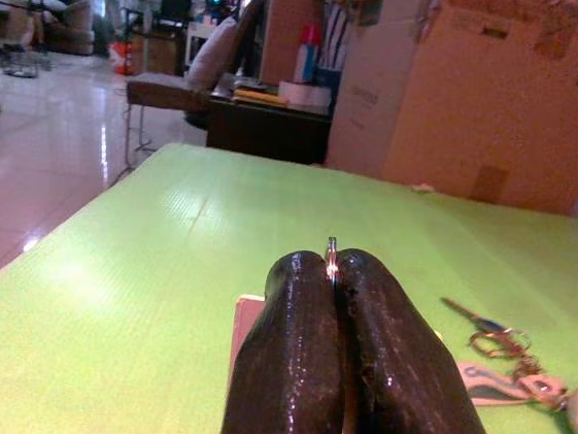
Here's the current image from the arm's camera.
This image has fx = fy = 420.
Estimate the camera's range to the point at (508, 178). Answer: 614 mm.
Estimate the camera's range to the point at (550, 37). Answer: 530 mm.
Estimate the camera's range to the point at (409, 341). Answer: 64 mm.
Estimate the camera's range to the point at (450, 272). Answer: 353 mm.
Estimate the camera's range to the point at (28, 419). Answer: 161 mm.
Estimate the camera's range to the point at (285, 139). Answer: 938 mm.
